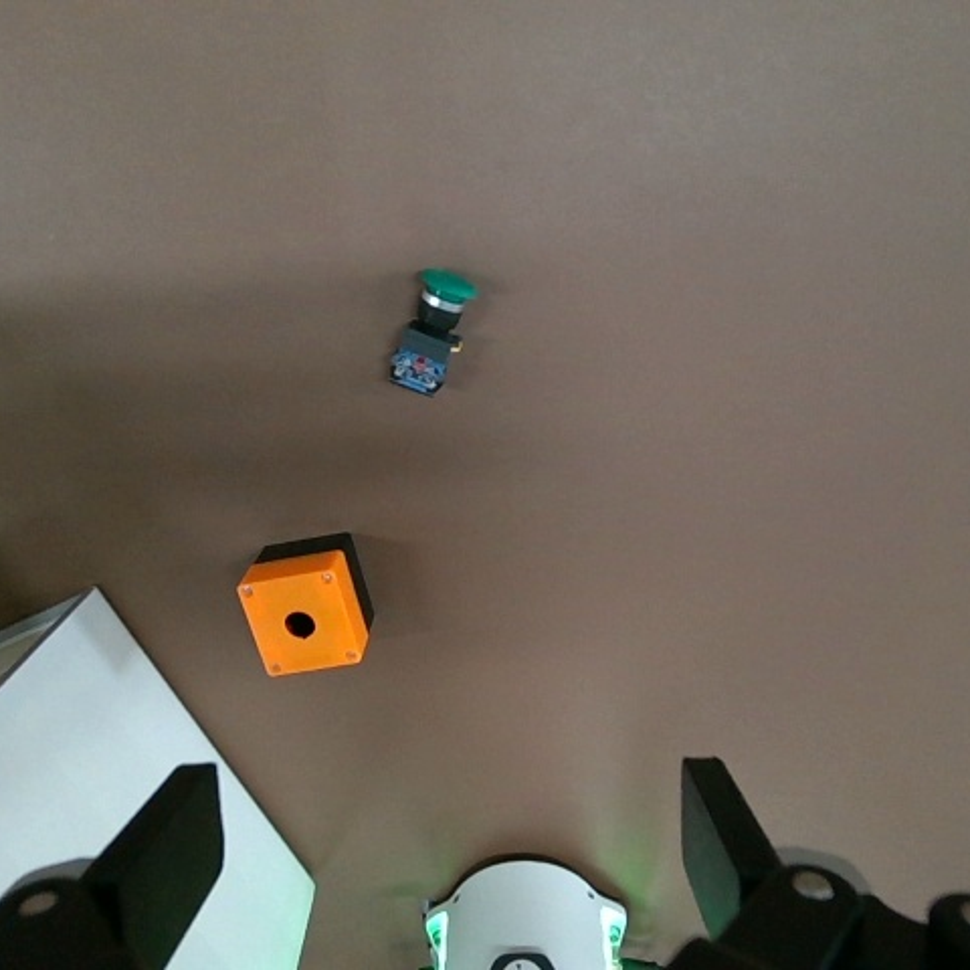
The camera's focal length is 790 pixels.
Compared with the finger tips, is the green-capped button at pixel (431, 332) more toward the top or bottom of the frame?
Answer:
The green-capped button at pixel (431, 332) is nearer the top of the frame than the finger tips.
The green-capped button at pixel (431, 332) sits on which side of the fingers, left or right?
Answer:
The answer is left.
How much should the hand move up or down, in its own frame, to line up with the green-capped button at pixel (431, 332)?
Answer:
Move 0.121 meters up.
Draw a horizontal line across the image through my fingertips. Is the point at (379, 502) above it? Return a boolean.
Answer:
True.
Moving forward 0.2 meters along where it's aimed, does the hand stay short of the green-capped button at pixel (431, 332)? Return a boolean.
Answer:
True
